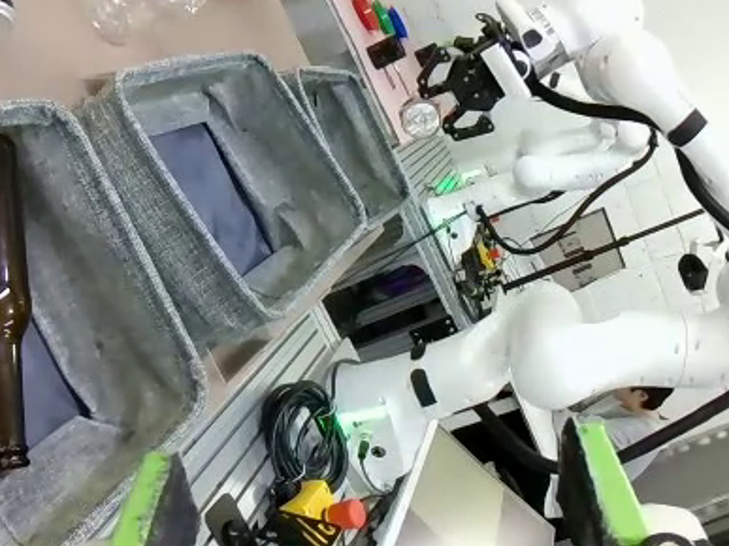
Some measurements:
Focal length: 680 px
The spot at [249, 447] is how far from the camera?
Answer: roughly 82.0 cm
distance camera the spot at [4, 177]
Answer: roughly 35.6 cm
Does the spot at [409, 479] lie beyond 200 cm of the camera?
Answer: no
please estimate depth for the spot at [257, 497]
Answer: roughly 79.5 cm
Report the point-to-point distance between the spot at [249, 447] and the spot at [257, 497].
Answer: roughly 6.4 cm
Work out which of the spot at [102, 255] and the spot at [309, 217] is closer to the camera.
Answer: the spot at [102, 255]
From where this photo was taken, how far away is the spot at [682, 467]?
Answer: roughly 383.7 cm
